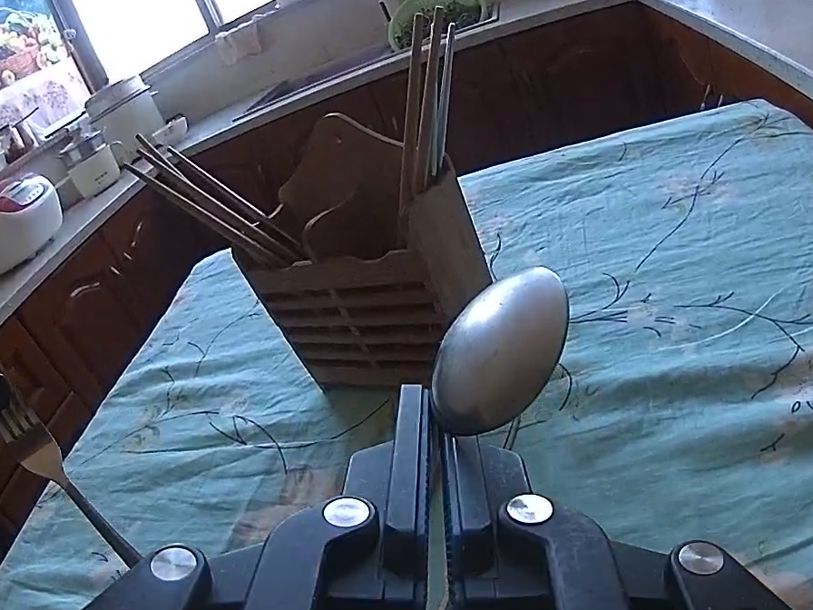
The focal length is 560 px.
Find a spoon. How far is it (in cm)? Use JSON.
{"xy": [497, 356], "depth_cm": 10.4}
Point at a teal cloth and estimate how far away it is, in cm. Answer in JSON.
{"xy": [779, 380], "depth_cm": 26.1}
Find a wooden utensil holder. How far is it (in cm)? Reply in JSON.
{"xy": [367, 323], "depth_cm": 34.9}
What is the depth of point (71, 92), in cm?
200.0
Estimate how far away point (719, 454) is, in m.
0.244
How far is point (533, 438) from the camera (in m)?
0.307
